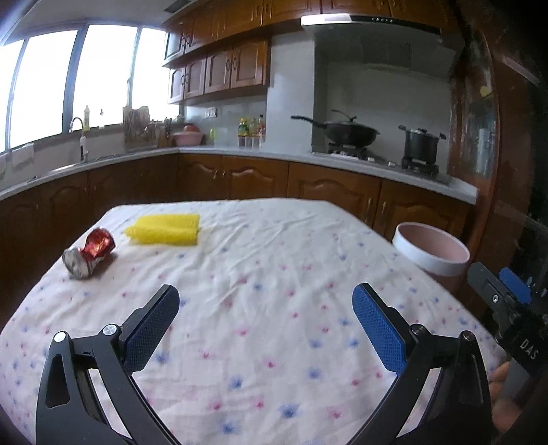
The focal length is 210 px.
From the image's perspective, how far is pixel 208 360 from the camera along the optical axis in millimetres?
160

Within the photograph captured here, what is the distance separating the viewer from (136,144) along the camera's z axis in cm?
141.4

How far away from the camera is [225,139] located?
5.324ft

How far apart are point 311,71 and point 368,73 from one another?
42.1 cm

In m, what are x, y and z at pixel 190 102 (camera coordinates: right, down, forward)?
(-0.732, -1.232, 1.774)

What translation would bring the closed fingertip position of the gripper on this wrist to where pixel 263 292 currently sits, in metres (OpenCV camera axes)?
(-0.001, 0.049, 0.124)

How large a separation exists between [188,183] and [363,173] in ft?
3.775

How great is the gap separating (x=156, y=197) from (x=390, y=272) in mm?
1443

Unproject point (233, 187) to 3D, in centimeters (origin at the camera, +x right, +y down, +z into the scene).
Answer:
(-18.3, -22.4, 122.9)

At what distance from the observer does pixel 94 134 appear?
116.3cm

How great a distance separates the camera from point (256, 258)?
12.86 inches

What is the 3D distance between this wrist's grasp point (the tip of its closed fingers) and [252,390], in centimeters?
10.1

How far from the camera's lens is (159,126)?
1554 mm

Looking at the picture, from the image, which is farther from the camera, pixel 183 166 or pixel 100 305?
pixel 183 166

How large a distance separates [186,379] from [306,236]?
0.327 meters

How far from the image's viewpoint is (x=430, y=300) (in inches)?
8.68

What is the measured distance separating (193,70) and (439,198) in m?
2.029

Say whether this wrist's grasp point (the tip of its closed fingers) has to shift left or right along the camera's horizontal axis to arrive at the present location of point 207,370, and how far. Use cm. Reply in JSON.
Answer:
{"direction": "left", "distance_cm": 4.9}

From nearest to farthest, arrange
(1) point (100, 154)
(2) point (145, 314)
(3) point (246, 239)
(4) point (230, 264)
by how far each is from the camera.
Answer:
(2) point (145, 314) < (4) point (230, 264) < (3) point (246, 239) < (1) point (100, 154)

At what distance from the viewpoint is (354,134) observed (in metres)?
0.984

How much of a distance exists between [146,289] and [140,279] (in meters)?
0.027

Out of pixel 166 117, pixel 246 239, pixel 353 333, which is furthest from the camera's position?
pixel 166 117

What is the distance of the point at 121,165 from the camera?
1084 mm

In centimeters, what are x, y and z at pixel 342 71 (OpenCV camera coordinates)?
(54.7, -107.3, 110.6)

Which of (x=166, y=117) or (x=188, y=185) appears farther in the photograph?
(x=166, y=117)

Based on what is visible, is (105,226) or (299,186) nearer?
(105,226)

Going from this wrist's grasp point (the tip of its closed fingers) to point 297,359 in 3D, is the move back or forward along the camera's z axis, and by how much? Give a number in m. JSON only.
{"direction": "forward", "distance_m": 0.035}
